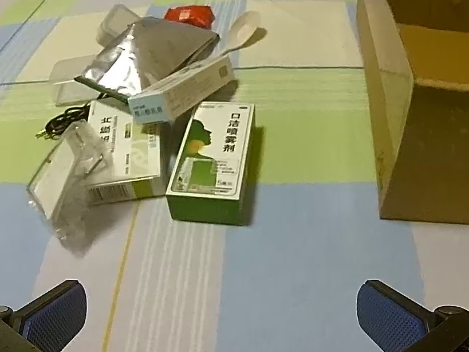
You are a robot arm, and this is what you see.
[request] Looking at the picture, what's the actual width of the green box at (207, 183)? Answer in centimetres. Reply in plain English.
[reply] For the green box at (207, 183), the width is 5.6 centimetres.
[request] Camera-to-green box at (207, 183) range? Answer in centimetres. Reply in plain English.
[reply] The green box at (207, 183) sits 32.6 centimetres from the camera.
